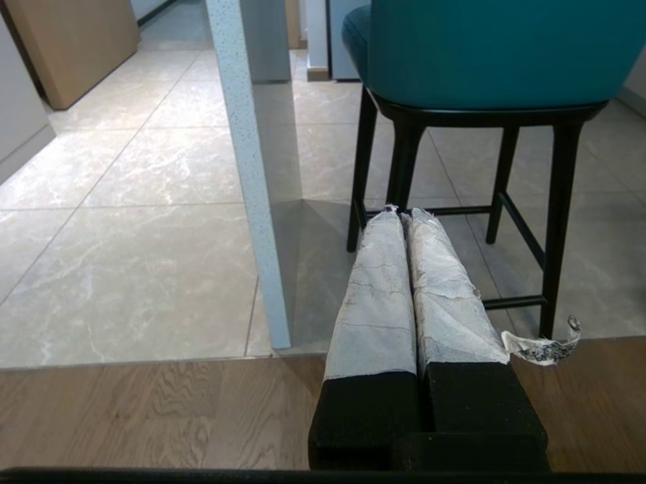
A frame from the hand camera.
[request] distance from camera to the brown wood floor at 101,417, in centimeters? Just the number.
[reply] 85.8
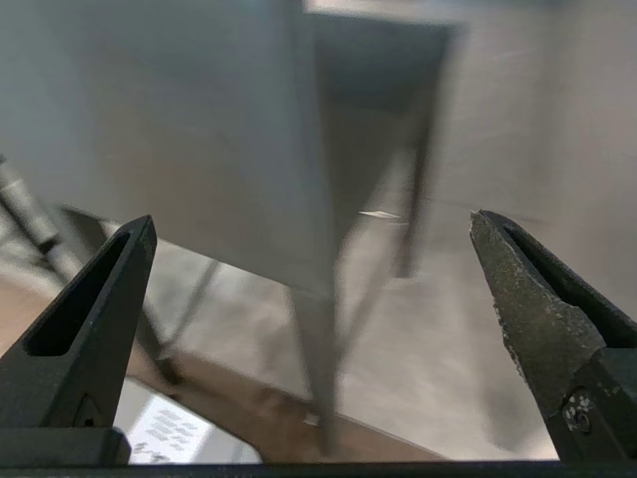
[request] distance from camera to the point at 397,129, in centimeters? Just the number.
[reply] 44.3
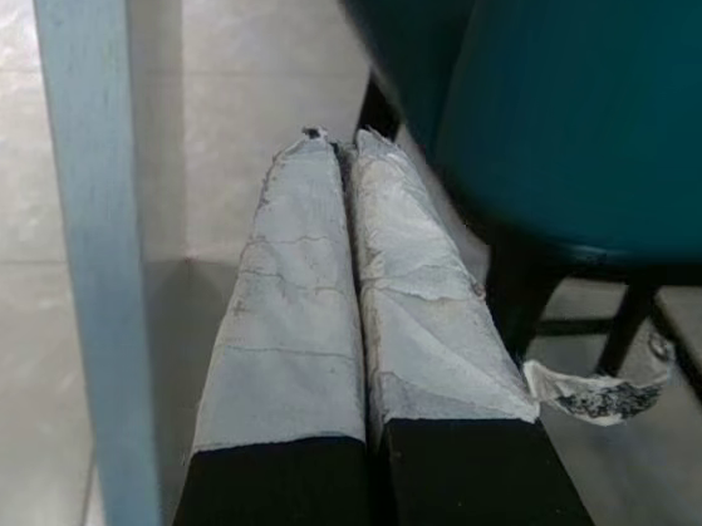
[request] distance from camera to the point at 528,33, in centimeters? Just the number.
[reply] 36.1
